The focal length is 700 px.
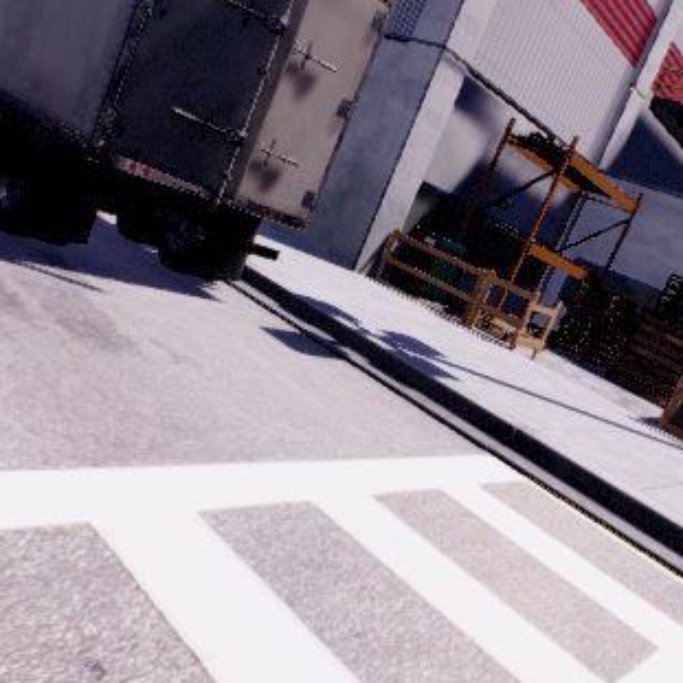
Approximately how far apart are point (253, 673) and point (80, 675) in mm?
628

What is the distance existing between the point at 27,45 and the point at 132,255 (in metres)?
2.56

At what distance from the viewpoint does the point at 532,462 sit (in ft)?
22.5

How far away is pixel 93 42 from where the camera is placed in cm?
690

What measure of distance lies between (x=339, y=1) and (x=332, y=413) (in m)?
4.50

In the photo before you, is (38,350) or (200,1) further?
(200,1)

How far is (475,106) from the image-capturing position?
15595mm

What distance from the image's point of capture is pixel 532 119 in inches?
660

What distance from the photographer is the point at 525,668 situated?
3.44 m

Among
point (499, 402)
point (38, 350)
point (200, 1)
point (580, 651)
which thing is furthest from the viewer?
point (499, 402)

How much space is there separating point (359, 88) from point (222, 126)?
2078mm

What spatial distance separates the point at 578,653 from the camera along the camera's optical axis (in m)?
3.76

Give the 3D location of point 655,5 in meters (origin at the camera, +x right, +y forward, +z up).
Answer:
(8.82, 18.68, 9.38)

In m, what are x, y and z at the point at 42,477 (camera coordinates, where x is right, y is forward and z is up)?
(-1.40, 3.55, -0.65)

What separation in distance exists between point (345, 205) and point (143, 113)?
886 centimetres

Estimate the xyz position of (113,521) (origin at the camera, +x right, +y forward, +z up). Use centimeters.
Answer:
(-103, 340, -83)

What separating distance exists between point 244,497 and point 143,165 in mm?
4143

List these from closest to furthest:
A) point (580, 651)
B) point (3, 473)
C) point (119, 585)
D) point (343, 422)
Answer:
point (119, 585) < point (3, 473) < point (580, 651) < point (343, 422)

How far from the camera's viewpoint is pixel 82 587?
9.49 feet

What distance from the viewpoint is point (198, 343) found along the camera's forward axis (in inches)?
261

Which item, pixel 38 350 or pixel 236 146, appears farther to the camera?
pixel 236 146

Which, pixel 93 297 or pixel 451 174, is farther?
pixel 451 174

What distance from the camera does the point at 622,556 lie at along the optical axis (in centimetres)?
546
